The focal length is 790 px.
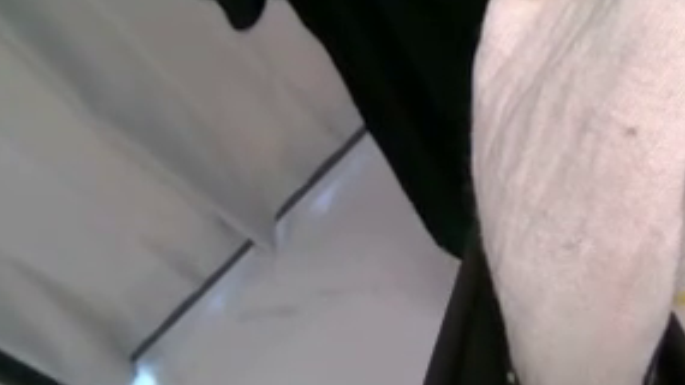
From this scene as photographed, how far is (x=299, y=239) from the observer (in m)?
1.669

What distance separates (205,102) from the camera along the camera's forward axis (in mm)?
1542

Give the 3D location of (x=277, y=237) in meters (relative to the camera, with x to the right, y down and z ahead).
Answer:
(-0.126, 0.096, 1.693)

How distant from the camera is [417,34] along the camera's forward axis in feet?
2.150

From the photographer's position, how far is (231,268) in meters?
1.703

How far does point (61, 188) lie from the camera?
145.1cm

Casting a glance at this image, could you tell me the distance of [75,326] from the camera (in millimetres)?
1567

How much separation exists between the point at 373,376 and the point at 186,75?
0.645 metres

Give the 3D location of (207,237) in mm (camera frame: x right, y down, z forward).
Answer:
(-265, 94, 1672)

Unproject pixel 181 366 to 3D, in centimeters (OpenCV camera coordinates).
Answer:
(-31.0, 34.9, 160.9)

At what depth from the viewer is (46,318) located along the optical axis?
1.526 m

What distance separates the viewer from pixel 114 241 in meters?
1.554

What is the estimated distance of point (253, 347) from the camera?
1558mm

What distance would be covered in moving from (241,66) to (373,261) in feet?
1.485
